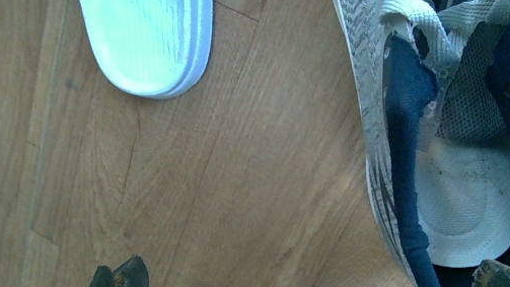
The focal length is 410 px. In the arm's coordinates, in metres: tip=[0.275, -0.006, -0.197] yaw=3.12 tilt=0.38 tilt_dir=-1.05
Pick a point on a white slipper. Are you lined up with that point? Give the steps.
White slipper: pixel (151, 7)
Spot straight below the gripper: (334, 170)
Error right in the picture ≈ -0.115 m
Error up in the picture ≈ 0.096 m
Picture right, in the arm's axes = (cos(yaw), sin(yaw)) = (cos(3.12), sin(3.12)) = (-1.000, 0.022)
Picture up, in the arm's axes = (-sin(yaw), cos(yaw)) = (-0.022, -1.000)
Move = error right × picture right + error up × picture up = -0.115 × (-1.000, 0.022) + 0.096 × (-0.022, -1.000) = (0.113, -0.099) m
Goal = tip + move = (0.275, -0.006) + (0.113, -0.099) = (0.388, -0.105) m
Length of the move = √(0.113² + (-0.099)²) = 0.150 m
Lined up (within 0.02 m)? 0.150 ≥ 0.02, so no
